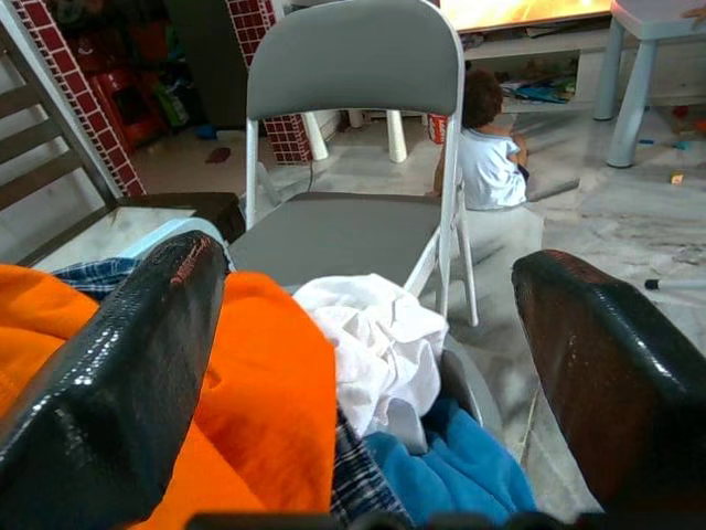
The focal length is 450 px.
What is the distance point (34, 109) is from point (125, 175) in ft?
0.86

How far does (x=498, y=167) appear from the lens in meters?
1.43

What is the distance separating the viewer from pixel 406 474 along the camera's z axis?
199 mm

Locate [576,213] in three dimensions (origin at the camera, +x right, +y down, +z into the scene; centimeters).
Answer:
(71.6, -15.2, 143.2)

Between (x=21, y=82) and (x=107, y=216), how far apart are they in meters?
0.35

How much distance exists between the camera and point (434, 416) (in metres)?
0.27

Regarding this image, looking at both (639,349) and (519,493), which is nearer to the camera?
(639,349)

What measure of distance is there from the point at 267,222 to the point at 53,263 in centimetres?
46.2

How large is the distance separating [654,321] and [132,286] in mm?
82

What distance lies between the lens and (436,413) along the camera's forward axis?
0.27 meters

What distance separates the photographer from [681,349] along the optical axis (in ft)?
0.21

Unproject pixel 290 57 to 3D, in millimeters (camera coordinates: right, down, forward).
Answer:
(-119, -387, 852)

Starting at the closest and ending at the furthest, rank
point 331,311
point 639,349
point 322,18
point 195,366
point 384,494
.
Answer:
point 639,349, point 195,366, point 384,494, point 331,311, point 322,18

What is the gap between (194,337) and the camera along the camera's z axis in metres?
0.09

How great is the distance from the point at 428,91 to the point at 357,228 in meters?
0.27

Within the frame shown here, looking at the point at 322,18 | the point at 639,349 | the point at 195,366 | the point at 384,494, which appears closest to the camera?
the point at 639,349

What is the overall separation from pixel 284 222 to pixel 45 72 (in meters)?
0.72

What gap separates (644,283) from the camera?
3.763 ft

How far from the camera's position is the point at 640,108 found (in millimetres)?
1478

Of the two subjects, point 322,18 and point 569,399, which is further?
point 322,18

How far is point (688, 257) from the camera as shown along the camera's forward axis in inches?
46.75

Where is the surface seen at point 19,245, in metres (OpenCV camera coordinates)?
(-0.800, -0.037, 1.068)

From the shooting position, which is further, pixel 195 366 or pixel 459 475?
pixel 459 475
